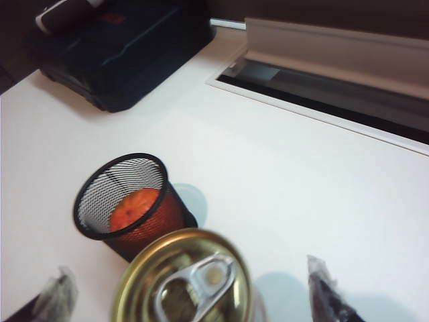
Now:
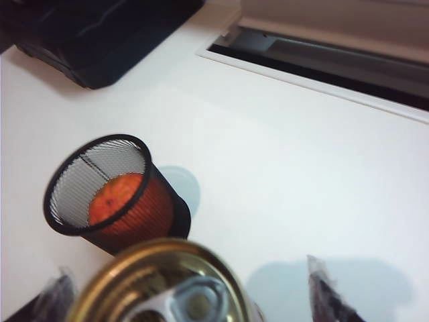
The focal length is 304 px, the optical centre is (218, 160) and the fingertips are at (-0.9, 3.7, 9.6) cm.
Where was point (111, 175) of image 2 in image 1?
[130, 189]
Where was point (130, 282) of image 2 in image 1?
[164, 257]
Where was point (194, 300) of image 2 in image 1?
[212, 271]
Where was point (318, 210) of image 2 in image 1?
[315, 225]
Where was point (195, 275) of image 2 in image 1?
[212, 254]
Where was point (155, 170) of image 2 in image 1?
[170, 186]
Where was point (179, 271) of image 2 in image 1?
[201, 252]
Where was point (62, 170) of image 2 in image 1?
[89, 184]
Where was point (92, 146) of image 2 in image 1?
[116, 163]
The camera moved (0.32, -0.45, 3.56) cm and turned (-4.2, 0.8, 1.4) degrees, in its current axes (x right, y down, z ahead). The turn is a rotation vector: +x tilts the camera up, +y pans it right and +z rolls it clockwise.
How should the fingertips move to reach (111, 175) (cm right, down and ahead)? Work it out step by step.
In image 1: (130, 189)
Lens distortion: small
Without the rotation = (130, 189) rotated by (4.2, -0.8, -1.4) degrees = (126, 169)
Disparity in x = 126 − 111 = 15 px
Pixels from centre = 126 − 218 = -92 px
Depth = (focal length × move right − pixels from centre × move ahead) / disparity = (304 × 0.32 − (-92) × 3.56) / 15 = (97.28 − (-327.52)) / 15 = 424.8 / 15 = 28.3 cm
Right of the camera = (x − centre x) × depth / focal length = (111 − 218) × 28.3 / 304 = -10.0 cm
Down from the camera = (y − centre y) × depth / focal length = (175 − 160) × 28.3 / 304 = 1.4 cm
From the fingertips = (right, down, depth) − fingertips = (-10.0, 1.4, 28.3) − (-0.9, 3.7, 9.6) = (-9.1, -2.3, 18.7) cm
Between the fingers? no
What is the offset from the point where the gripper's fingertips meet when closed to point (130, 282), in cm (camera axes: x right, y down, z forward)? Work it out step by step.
In image 1: (164, 257)
Lens distortion: small
Without the rotation = (164, 257) rotated by (4.2, -0.8, -1.4) degrees = (163, 234)
Disparity in y = 234 − 282 = -48 px
Pixels from centre = 234 − 160 = 74 px
Depth = (focal length × move down − pixels from centre × move ahead) / disparity = (304 × (-0.45) − 74 × 3.56) / (-48) = (-136.8 − 263.44) / (-48) = -400.24 / (-48) = 8.3 cm
Right of the camera = (x − centre x) × depth / focal length = (130 − 218) × 8.3 / 304 = -2.4 cm
Down from the camera = (y − centre y) × depth / focal length = (282 − 160) × 8.3 / 304 = 3.3 cm
From the fingertips = (right, down, depth) − fingertips = (-2.4, 3.3, 8.3) − (-0.9, 3.7, 9.6) = (-1.5, -0.4, -1.3) cm
Between the fingers? yes
